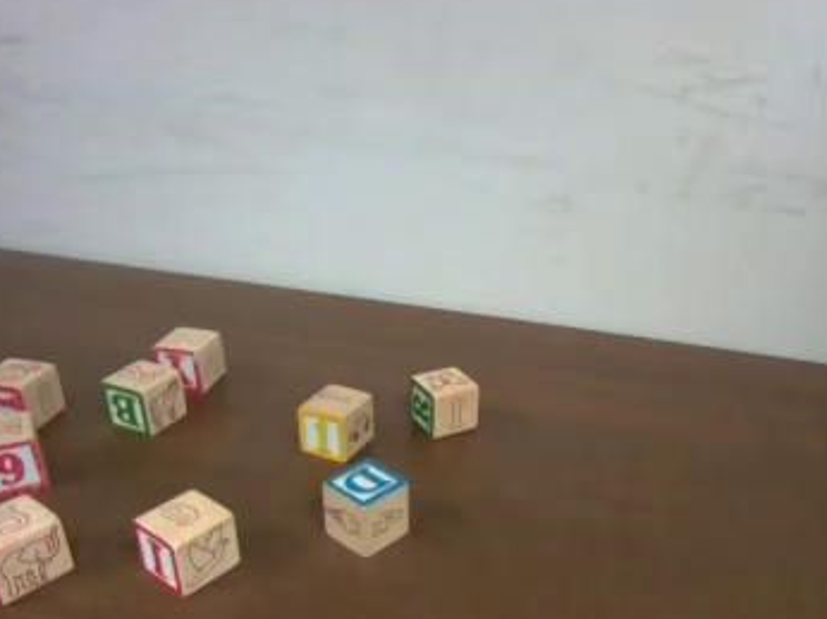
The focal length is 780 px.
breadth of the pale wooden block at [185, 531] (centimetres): 4.3
